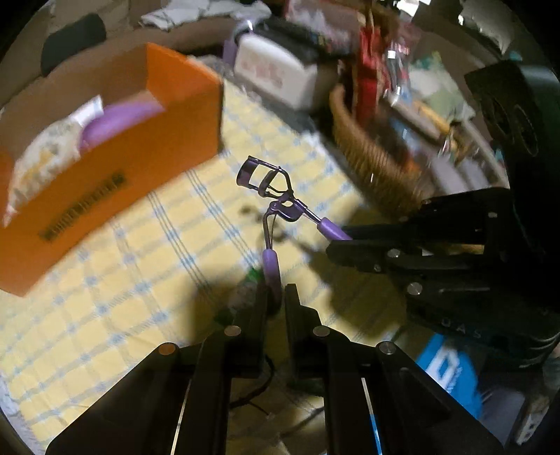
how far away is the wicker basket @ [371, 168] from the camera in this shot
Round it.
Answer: 20 centimetres from the camera.
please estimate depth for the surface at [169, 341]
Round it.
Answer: 14 centimetres, roughly.
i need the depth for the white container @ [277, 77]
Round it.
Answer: Approximately 26 centimetres.
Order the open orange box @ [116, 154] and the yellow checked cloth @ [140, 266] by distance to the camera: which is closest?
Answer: That's the open orange box.
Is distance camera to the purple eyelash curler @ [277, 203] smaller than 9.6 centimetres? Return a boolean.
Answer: false
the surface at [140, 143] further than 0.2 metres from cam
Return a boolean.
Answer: false
